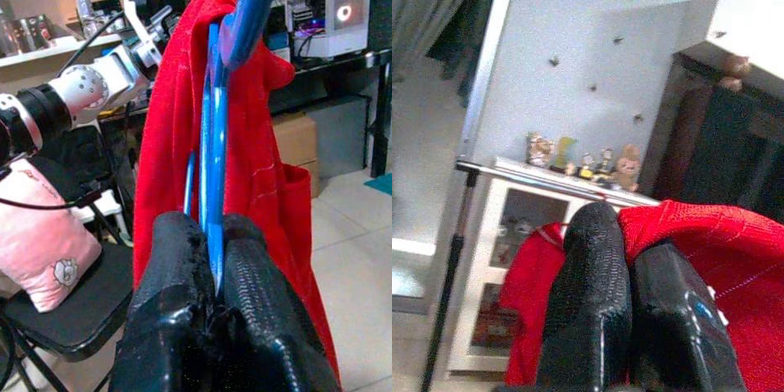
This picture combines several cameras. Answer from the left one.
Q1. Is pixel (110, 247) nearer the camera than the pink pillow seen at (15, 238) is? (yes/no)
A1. no

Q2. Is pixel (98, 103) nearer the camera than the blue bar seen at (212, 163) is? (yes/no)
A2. no

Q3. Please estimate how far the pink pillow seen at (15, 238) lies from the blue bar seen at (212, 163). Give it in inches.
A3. 33.9

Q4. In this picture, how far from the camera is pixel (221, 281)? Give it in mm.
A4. 71

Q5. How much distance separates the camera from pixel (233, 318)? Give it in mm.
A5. 63

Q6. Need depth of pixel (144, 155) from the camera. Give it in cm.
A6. 14.3

